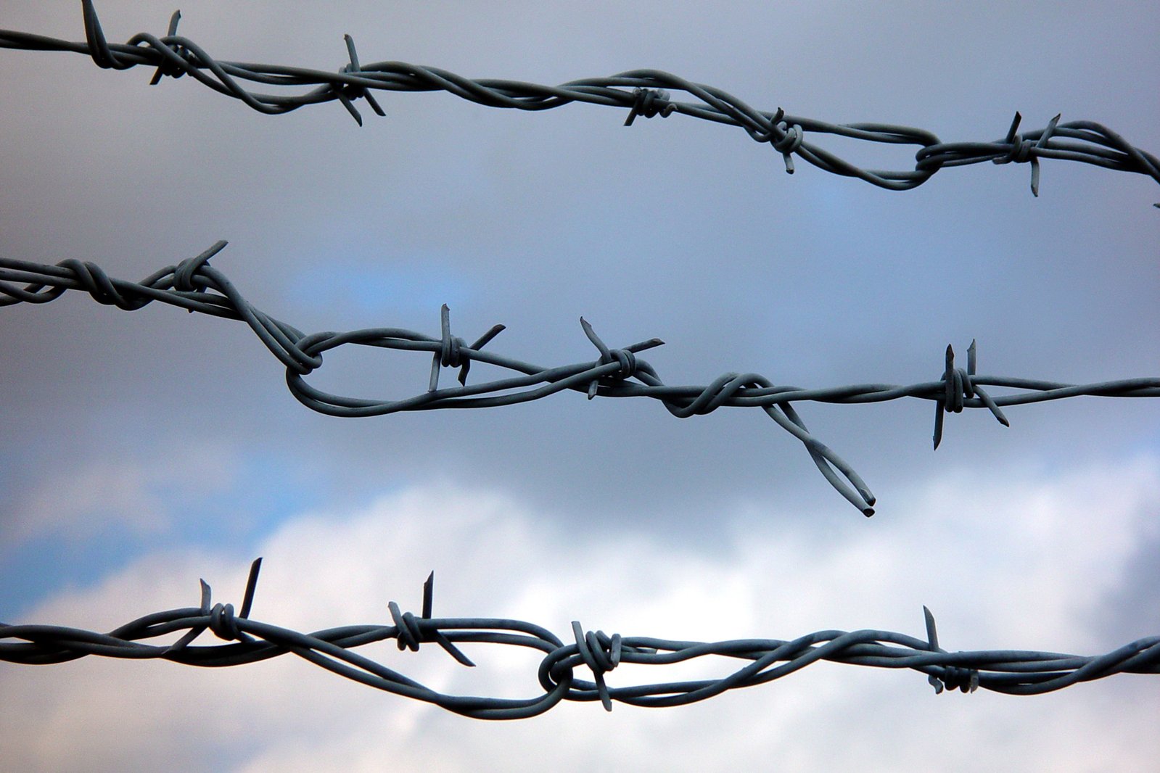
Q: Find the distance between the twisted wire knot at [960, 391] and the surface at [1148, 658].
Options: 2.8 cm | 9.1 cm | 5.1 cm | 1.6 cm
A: 9.1 cm
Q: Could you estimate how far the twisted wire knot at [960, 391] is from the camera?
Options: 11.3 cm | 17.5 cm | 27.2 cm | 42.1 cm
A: 42.1 cm
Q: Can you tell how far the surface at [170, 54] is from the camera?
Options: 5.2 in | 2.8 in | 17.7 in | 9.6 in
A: 17.7 in
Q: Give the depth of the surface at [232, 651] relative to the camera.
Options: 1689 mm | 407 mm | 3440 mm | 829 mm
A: 407 mm
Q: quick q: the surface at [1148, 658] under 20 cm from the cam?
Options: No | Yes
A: No
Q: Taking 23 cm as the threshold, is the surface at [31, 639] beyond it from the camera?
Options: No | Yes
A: Yes
